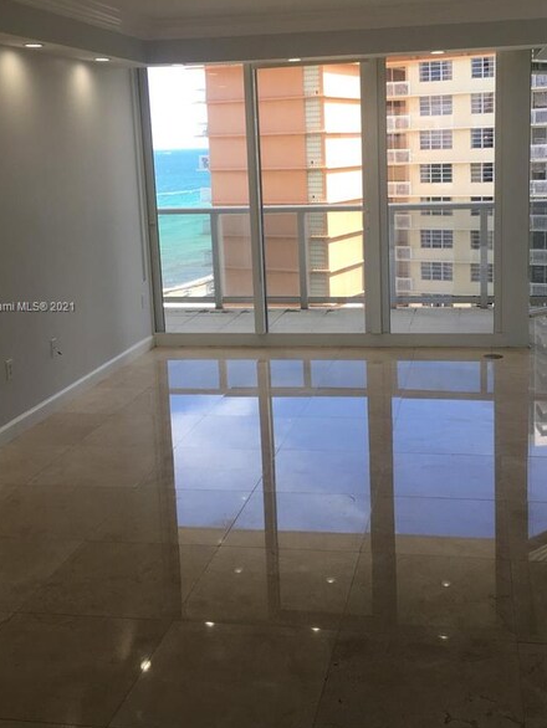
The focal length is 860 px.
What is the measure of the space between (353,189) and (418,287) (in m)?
0.97

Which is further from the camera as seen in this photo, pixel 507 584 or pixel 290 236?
pixel 290 236

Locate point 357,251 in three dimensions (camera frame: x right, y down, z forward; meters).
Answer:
(0.69, -0.93, 6.98)

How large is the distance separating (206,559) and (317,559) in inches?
17.7

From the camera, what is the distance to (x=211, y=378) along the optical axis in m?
6.24

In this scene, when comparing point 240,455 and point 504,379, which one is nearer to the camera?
point 240,455

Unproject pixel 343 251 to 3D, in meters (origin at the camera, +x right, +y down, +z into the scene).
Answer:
(0.58, -0.93, 6.99)

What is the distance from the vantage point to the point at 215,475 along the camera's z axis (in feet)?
14.5

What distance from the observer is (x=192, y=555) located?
359 cm

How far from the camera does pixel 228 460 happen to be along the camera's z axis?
15.1 ft

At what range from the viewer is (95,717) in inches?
103

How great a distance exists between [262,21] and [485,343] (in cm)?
302

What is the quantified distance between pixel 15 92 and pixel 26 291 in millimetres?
1175

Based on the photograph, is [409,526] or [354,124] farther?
[354,124]

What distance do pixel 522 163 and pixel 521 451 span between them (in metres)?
2.85

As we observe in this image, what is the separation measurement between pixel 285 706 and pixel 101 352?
4.10 metres

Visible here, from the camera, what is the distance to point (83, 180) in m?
5.94

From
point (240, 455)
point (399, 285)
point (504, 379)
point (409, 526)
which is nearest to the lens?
point (409, 526)

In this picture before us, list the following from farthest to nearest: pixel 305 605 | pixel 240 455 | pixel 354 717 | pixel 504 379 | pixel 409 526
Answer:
pixel 504 379, pixel 240 455, pixel 409 526, pixel 305 605, pixel 354 717

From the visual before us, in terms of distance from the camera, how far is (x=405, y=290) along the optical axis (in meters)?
6.99

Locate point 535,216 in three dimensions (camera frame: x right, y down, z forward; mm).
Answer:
(2427, -1364, 7781)

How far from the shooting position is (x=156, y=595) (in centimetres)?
329

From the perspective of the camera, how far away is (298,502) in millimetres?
4030
